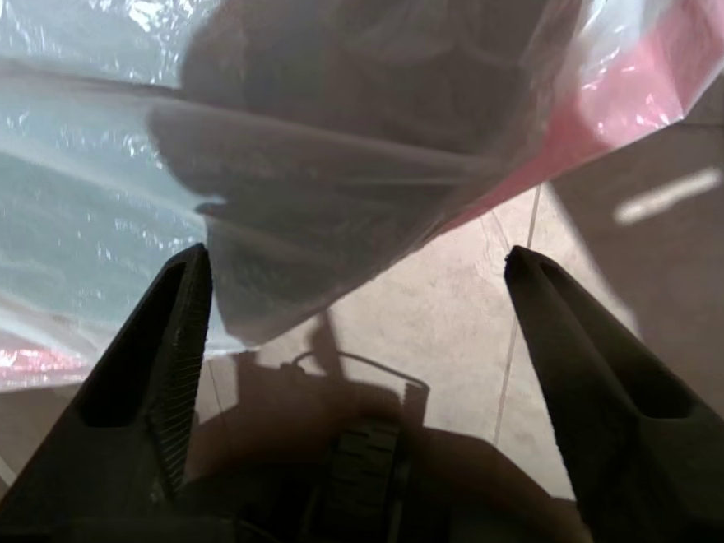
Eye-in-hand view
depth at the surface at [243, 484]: 57.3 cm
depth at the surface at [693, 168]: 36.2 cm
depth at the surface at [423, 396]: 52.4 cm
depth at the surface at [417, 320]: 47.7 cm
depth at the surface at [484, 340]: 47.3 cm
